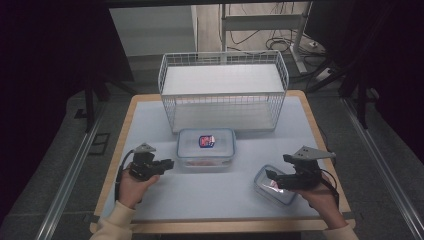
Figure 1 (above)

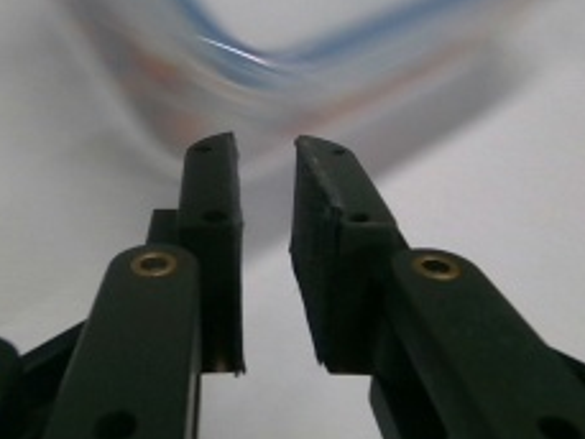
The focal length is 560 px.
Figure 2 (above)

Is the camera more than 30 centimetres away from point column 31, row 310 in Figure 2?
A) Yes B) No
B

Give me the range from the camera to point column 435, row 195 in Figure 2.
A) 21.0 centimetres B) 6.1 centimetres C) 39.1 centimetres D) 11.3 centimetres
A

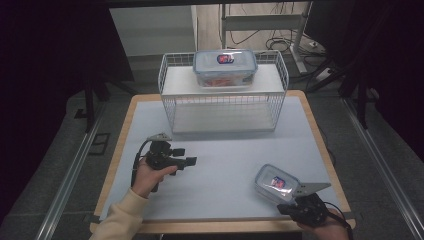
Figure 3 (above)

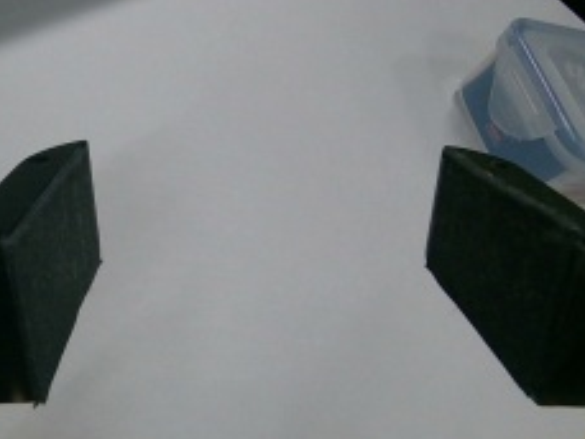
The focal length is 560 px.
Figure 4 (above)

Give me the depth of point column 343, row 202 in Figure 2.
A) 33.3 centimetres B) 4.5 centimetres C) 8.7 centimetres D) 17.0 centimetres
C

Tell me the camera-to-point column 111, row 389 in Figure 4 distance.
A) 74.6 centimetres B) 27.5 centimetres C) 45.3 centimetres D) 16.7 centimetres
D

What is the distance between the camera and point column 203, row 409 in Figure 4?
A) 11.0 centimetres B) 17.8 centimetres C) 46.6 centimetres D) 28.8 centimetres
B

